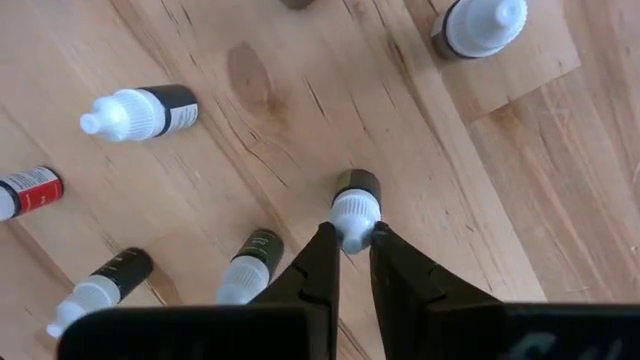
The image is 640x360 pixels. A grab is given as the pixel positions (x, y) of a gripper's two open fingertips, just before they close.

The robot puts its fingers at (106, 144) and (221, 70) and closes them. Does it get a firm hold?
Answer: Yes

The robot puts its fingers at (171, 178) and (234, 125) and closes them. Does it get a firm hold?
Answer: No

